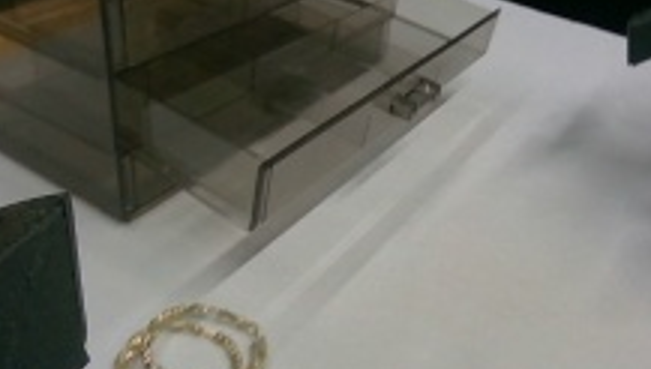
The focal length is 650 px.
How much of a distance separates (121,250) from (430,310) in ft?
0.43

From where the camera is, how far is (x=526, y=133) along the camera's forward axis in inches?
15.48

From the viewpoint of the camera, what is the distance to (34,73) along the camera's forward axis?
274mm

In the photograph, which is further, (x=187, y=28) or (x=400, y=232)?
(x=400, y=232)

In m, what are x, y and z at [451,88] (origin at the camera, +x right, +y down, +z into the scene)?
(0.083, -0.063, 0.430)

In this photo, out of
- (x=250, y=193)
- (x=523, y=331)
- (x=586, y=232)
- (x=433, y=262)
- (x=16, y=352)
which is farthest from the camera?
(x=586, y=232)

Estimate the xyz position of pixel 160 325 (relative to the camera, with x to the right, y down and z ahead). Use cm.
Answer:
(-6.2, 5.3, 24.4)

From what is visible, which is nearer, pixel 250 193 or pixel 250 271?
pixel 250 193

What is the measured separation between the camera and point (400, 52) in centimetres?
43.6

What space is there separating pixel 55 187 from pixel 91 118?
0.192 feet

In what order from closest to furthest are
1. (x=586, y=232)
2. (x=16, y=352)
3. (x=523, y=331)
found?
(x=16, y=352), (x=523, y=331), (x=586, y=232)

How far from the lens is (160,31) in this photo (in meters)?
0.26

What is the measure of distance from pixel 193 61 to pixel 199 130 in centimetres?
5.0

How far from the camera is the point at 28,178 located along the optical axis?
1.012 feet

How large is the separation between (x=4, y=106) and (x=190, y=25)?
99 mm

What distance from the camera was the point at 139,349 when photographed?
0.23 metres

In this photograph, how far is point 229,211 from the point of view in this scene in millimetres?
248

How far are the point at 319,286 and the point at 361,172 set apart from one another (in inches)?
3.48

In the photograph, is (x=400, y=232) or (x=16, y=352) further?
(x=400, y=232)

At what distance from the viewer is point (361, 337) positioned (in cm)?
25.1

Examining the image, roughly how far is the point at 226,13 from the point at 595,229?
207 mm

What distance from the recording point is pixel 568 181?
0.36 m

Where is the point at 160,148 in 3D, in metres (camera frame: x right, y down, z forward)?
(-0.066, -0.014, 0.261)
